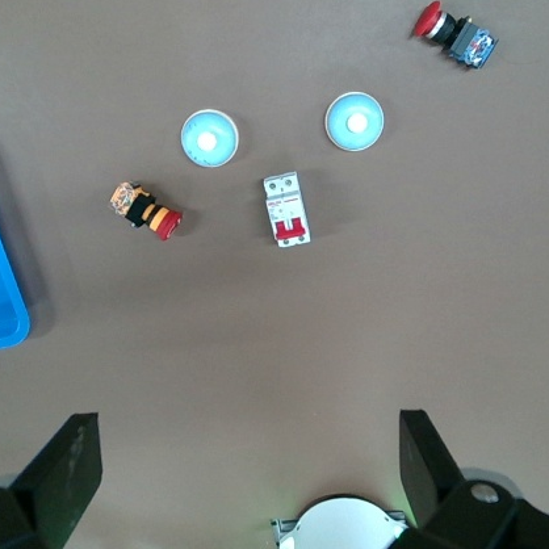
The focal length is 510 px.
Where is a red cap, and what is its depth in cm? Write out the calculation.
Pixel: (430, 16)
Edge pixels: (418, 35), (438, 1)
Size in the image = √((438 - 418)² + (35 - 1)²) = 39 px
True size ≈ 3.8 cm
Distance = focal length · true size / size in the image = 510 · 3.8 / 39 = 49.7 cm
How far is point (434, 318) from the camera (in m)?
0.632
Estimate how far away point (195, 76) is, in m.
0.561
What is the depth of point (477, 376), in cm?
65.3
